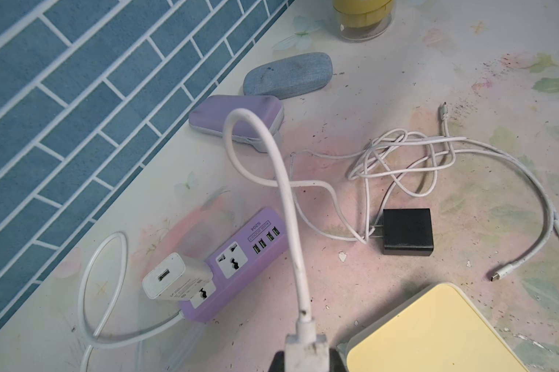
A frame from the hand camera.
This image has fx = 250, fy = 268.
Aligning the TCP with the purple power strip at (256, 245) requires a shift to the left.
Seen from the wrist camera, the white charger is offset from the fingertips by 126 mm left.
Moving straight along its axis, the tool tip reaches the level of the black adapter after 167 mm.
Measured sideways from the fingers, the position of the black adapter is 111 mm right.
